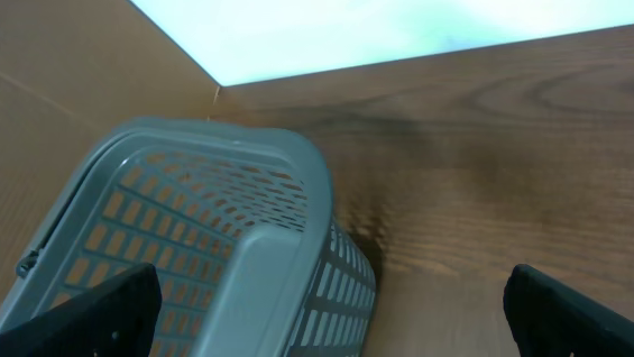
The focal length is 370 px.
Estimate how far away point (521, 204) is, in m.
0.45
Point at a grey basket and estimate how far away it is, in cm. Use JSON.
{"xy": [216, 246], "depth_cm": 52.0}
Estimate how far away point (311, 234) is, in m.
0.23
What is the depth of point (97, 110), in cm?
56.9
